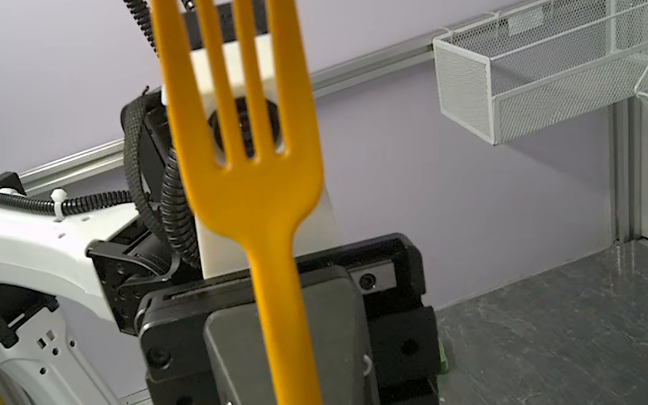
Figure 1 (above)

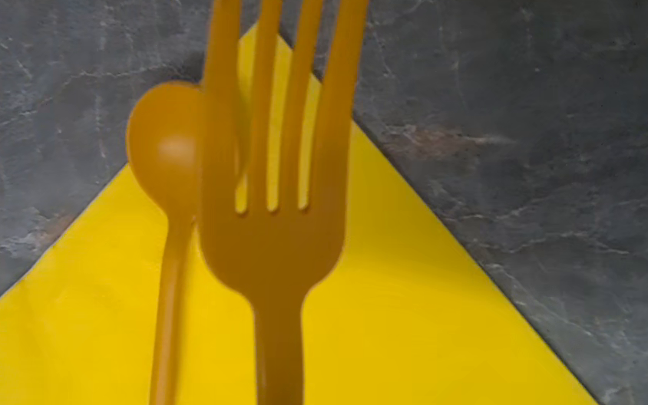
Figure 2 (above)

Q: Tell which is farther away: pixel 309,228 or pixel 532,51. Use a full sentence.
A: Of the pair pixel 309,228 and pixel 532,51, the one farther out is pixel 532,51.
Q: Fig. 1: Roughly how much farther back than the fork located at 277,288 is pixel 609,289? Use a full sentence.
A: Relative to the camera, pixel 609,289 is deeper than the fork located at 277,288 by 0.715 m.
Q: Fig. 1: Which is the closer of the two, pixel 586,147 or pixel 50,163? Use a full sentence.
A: Weighing pixel 586,147 against pixel 50,163 for camera distance, the nearer is pixel 50,163.
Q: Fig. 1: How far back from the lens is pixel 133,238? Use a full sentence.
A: Measured from the camera, pixel 133,238 is 0.310 m away.
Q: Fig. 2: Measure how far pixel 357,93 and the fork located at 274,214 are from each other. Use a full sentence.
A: The Euclidean distance from pixel 357,93 to the fork located at 274,214 measures 0.106 m.
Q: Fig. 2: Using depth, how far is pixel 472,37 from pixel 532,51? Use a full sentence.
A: The estimated distance from pixel 532,51 to pixel 472,37 is 0.018 m.
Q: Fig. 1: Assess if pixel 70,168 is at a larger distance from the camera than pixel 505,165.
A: No.
